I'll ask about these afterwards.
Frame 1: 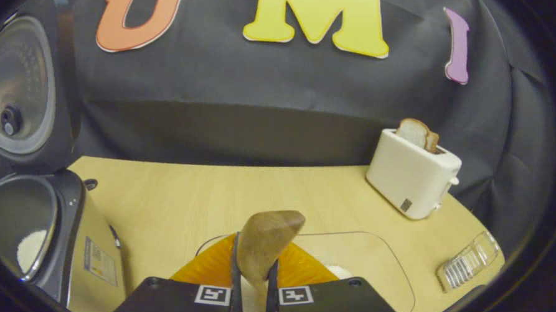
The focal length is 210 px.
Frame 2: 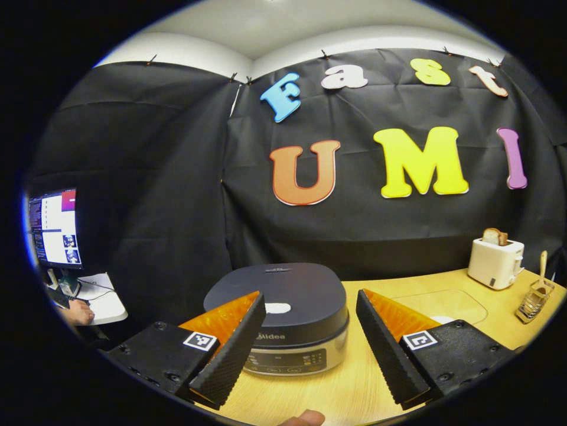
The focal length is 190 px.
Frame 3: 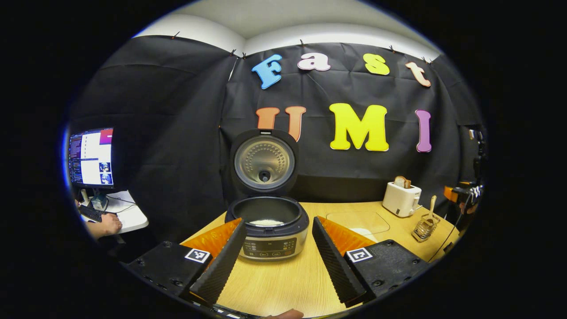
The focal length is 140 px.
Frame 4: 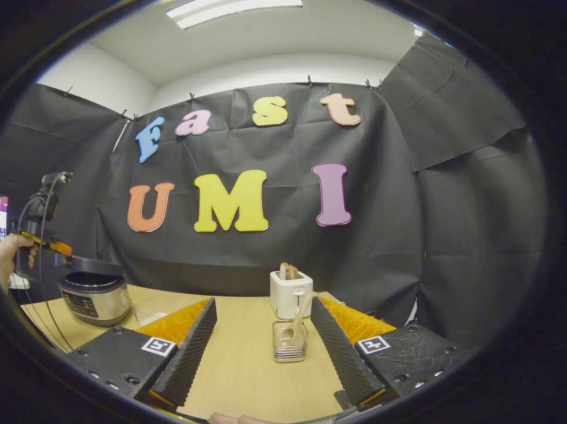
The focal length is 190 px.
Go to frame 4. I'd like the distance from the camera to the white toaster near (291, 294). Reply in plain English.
55.5 centimetres or so.
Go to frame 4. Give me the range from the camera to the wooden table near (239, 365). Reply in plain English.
28.5 centimetres from the camera.
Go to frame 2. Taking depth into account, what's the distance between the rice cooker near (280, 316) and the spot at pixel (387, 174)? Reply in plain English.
Around 58.7 centimetres, point to point.
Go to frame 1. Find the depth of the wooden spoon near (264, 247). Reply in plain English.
Its depth is about 8.2 centimetres.
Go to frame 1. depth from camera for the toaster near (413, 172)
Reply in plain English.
38.2 centimetres from the camera.
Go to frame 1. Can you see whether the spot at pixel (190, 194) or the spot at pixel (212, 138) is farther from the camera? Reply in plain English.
The spot at pixel (212, 138) is further away.
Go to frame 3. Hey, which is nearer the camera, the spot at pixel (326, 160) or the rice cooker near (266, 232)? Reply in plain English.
The rice cooker near (266, 232) is closer.
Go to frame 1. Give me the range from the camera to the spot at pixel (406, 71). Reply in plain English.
I'd say 42.3 centimetres.
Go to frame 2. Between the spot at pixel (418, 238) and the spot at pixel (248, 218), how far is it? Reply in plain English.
Estimated: 68.2 centimetres.
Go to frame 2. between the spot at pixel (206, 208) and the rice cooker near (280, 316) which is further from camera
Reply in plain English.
That's the spot at pixel (206, 208).
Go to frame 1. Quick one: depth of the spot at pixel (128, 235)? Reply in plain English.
Depth: 25.3 centimetres.
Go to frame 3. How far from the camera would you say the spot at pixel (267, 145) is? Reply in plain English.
Somewhere near 40.5 centimetres.
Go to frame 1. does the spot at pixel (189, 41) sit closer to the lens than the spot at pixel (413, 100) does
Yes.
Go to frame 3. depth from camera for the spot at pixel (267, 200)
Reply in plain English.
Close to 40.8 centimetres.
